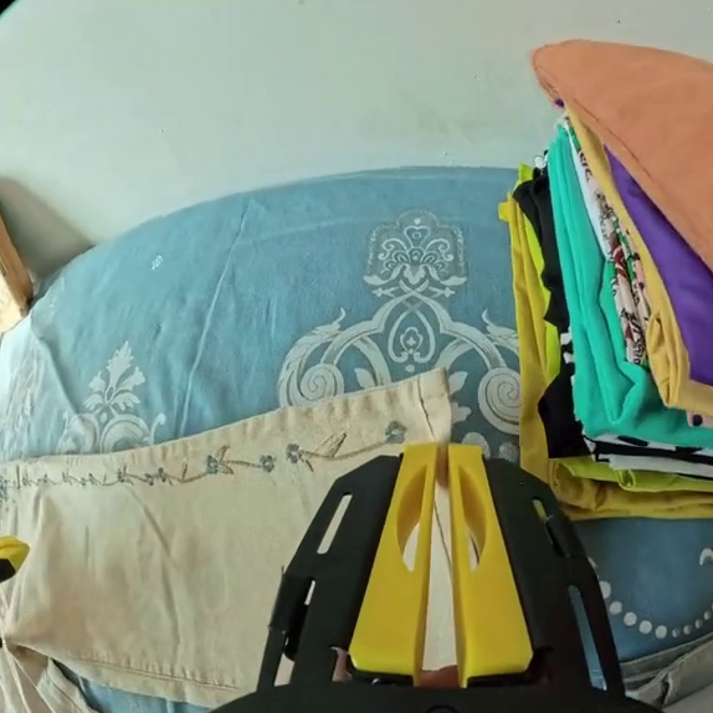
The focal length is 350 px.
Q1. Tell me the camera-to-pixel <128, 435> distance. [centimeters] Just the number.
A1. 34.3

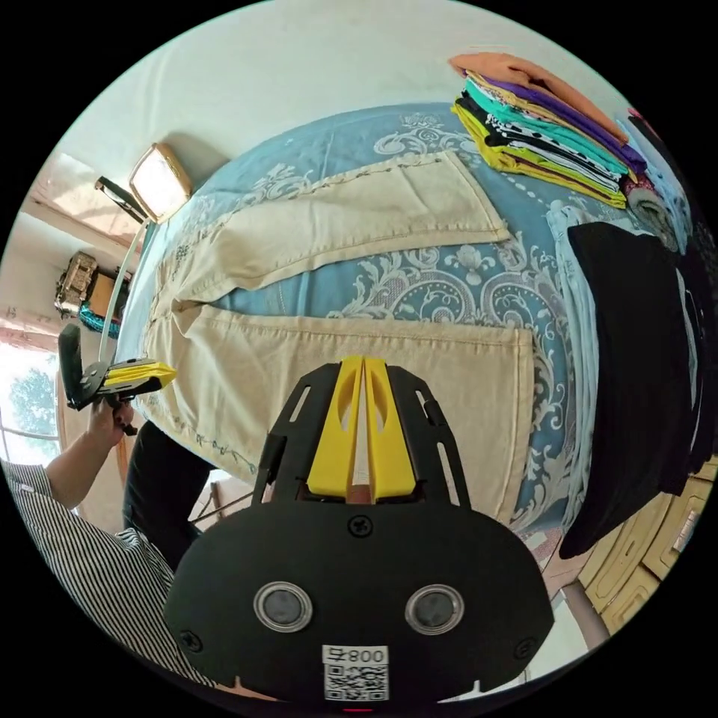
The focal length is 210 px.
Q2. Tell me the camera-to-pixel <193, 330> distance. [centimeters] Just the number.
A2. 31.3

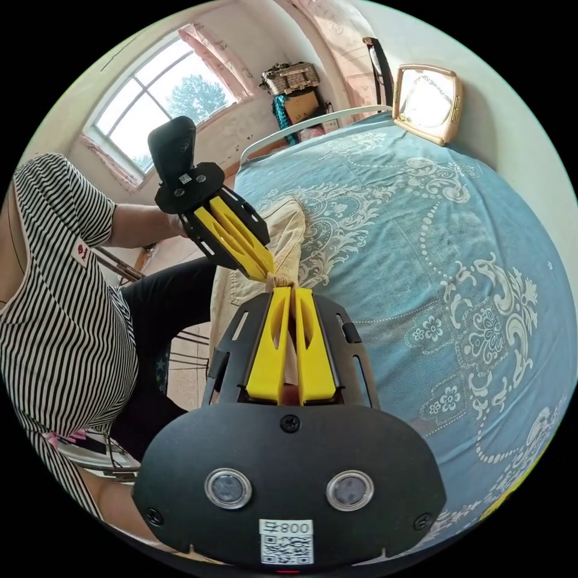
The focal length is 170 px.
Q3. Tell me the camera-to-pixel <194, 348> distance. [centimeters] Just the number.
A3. 101.4

